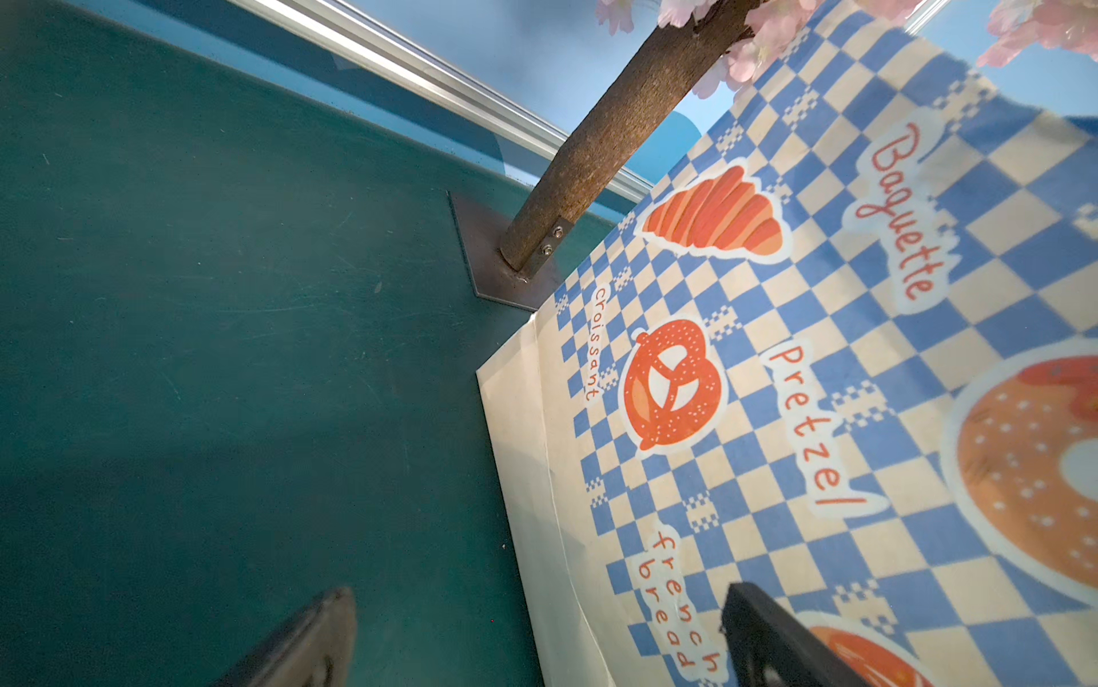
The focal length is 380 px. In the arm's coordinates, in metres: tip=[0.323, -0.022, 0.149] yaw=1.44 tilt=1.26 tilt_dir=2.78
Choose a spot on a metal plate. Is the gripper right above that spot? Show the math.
Metal plate: at (482, 225)
Where the gripper would land: (373, 649)
Gap right in the picture ≈ 0.013 m
Gap up in the picture ≈ 0.355 m
Picture right, in the arm's axes = (cos(yaw), sin(yaw)) = (cos(1.44), sin(1.44)) = (0.130, 0.991)
Picture up, in the arm's axes = (-sin(yaw), cos(yaw)) = (-0.991, 0.130)
Move = gap right × picture right + gap up × picture up = 0.013 × (0.130, 0.991) + 0.355 × (-0.991, 0.130) = (-0.350, 0.059) m
New position = tip + move = (0.323, -0.022) + (-0.350, 0.059) = (-0.027, 0.037) m
Distance to move = √((-0.350)² + 0.059²) = 0.355 m
Lined up (within 0.02 m)? 0.355 ≥ 0.02, so no
